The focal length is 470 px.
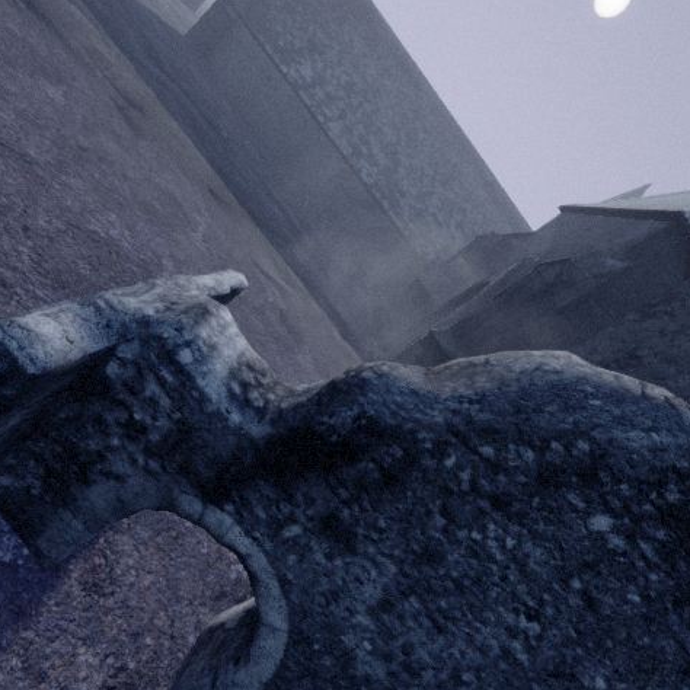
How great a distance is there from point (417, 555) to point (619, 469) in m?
1.10

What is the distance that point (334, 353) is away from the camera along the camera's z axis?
12.0 meters

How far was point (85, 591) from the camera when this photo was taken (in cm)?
318

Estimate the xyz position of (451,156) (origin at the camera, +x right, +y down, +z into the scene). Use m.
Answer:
(6.19, -11.23, 28.55)

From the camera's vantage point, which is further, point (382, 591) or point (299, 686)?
point (299, 686)

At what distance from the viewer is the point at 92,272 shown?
540 cm

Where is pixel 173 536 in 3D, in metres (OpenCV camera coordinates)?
(-1.59, 1.77, 4.16)

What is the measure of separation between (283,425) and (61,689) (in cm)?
219

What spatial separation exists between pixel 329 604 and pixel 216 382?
1487 millimetres

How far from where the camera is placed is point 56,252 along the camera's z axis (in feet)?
16.5

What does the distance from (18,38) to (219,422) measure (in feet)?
29.1

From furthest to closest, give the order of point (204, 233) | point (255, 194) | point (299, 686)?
1. point (255, 194)
2. point (204, 233)
3. point (299, 686)

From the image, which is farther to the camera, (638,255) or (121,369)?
(638,255)

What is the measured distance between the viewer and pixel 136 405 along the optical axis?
2.59m

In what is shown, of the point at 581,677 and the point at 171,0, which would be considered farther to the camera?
the point at 171,0

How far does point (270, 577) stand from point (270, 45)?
26.5 m

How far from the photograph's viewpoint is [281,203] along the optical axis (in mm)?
18232

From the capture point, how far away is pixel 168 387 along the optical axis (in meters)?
2.52

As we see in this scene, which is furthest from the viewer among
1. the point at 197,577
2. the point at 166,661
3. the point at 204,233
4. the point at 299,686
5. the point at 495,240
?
the point at 495,240

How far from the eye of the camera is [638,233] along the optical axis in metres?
11.0

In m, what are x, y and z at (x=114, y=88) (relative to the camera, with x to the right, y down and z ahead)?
(-5.19, -5.76, 9.93)

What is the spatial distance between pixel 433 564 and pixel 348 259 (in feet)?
69.2

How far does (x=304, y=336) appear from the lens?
10.8 meters
